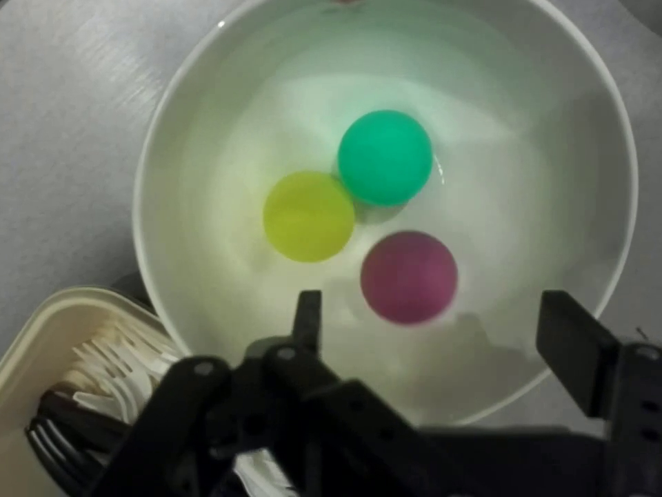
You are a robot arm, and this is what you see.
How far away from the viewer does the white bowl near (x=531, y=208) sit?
About 0.218 meters.
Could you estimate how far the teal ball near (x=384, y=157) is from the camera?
0.203 meters.
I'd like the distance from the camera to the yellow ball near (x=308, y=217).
Roughly 0.212 meters from the viewpoint.
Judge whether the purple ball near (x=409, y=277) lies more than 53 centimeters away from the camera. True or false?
false
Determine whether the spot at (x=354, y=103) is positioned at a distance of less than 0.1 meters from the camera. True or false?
false
